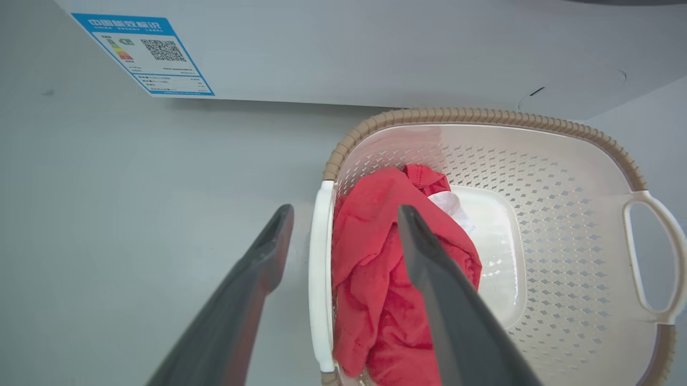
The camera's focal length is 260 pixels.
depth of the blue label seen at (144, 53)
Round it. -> 0.22 meters
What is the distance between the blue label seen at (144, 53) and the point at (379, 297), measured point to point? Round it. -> 0.29 meters
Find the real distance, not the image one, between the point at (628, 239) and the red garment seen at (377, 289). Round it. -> 0.27 meters
